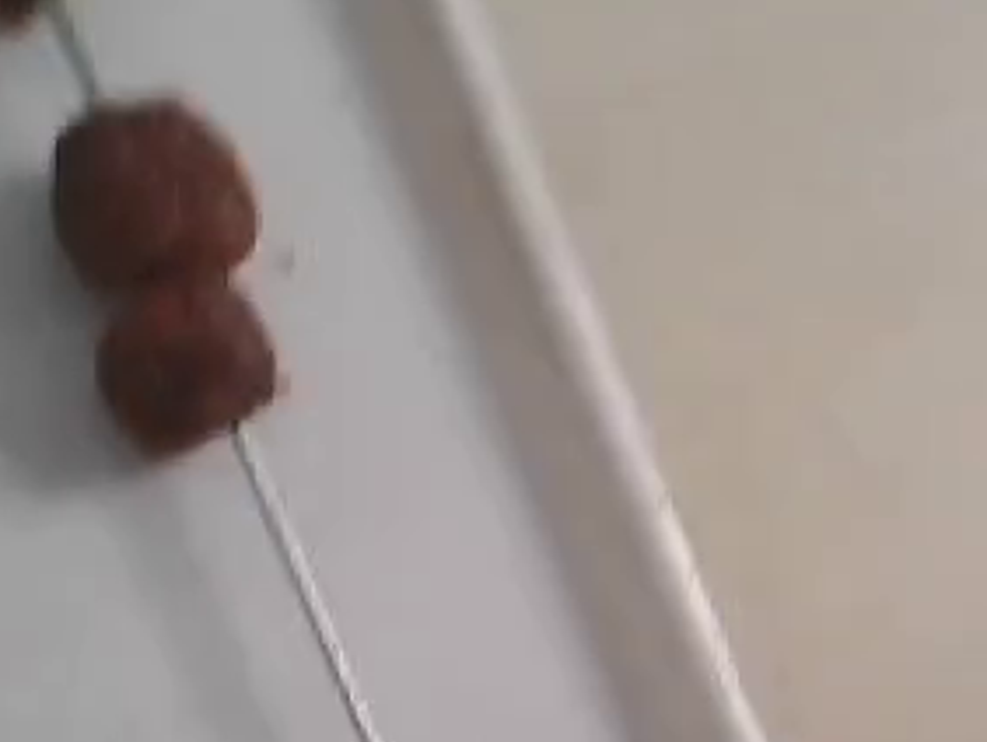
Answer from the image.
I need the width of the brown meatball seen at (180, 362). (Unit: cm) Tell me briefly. About 2.6 centimetres.
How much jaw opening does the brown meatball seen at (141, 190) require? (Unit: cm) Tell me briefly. I'd put it at 2.8 centimetres.
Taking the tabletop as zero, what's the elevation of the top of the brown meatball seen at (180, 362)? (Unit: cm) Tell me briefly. It reaches 1.8 centimetres.
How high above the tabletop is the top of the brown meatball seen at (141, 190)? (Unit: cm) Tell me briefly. It reaches 2.2 centimetres.
